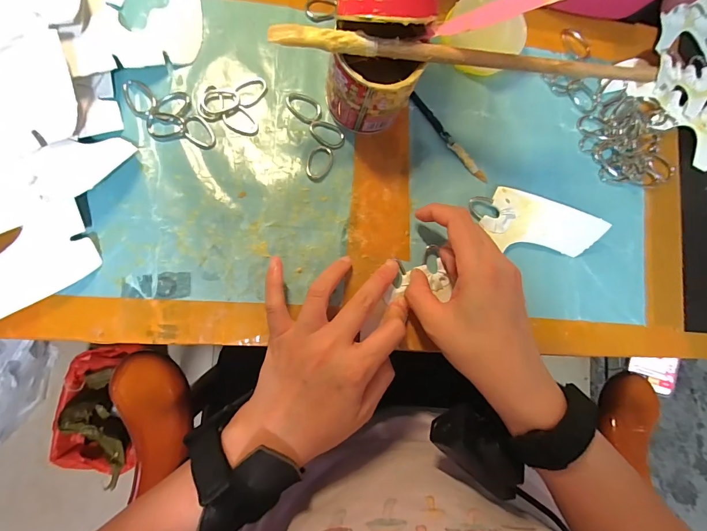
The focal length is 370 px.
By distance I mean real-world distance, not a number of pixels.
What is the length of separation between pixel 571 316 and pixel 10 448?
4.081 feet

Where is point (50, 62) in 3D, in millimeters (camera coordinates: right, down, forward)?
(-186, -125, 228)

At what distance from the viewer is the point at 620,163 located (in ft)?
1.12

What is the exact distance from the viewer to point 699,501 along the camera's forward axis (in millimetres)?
877

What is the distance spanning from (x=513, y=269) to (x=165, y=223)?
256 millimetres

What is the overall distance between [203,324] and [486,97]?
30.5 centimetres

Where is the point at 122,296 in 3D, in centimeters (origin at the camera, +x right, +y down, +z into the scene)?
(-16.9, 2.3, 27.0)

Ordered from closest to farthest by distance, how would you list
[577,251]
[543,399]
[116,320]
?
[543,399], [116,320], [577,251]

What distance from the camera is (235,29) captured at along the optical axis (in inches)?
11.66

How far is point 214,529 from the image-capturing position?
233 millimetres

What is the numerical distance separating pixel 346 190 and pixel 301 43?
110mm

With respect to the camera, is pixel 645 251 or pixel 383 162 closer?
pixel 383 162

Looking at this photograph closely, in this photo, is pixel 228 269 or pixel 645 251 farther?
pixel 645 251

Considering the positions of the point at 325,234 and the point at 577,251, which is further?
the point at 577,251

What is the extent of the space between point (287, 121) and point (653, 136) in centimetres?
34.3

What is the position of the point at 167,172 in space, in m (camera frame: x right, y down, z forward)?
(-0.143, -0.071, 0.284)

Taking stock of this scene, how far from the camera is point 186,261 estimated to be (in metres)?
0.28

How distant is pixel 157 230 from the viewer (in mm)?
279

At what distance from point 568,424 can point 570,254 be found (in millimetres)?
156

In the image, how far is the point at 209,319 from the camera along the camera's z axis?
280 mm

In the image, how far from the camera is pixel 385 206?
306 millimetres

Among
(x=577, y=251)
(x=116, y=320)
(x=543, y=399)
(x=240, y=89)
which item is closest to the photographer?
(x=543, y=399)

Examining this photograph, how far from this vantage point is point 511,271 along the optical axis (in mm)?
251
